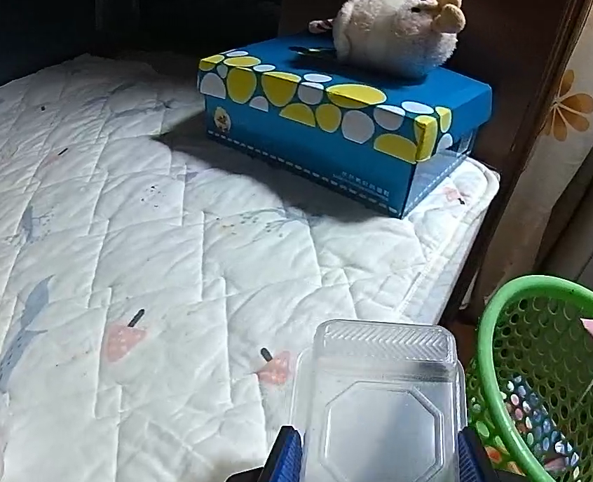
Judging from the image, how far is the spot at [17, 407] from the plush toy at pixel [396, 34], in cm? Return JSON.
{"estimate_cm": 35.3}
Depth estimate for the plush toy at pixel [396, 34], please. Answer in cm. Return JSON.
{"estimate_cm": 30.0}
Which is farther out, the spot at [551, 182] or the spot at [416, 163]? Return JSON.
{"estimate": "spot at [551, 182]"}
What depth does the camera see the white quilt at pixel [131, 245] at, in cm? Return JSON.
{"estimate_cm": 30.1}
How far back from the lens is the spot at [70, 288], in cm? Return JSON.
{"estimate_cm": 26.8}
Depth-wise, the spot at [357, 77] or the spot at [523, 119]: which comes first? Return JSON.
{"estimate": "spot at [357, 77]"}
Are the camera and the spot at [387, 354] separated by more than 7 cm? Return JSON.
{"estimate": true}
